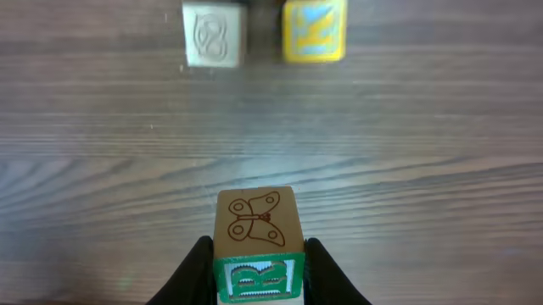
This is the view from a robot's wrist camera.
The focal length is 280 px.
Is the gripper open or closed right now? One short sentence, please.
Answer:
The gripper appears to be closed around a block, with a dark finger on each side of it.
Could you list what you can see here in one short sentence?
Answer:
I can see three decorated blocks, a wood-grain surface and the dark fingers of a gripper.
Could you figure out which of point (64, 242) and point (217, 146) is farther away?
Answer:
Point (64, 242)
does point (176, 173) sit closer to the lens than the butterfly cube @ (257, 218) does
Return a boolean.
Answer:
False
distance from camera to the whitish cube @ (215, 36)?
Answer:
145 mm
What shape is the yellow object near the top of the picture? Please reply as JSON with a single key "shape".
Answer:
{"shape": "cube"}
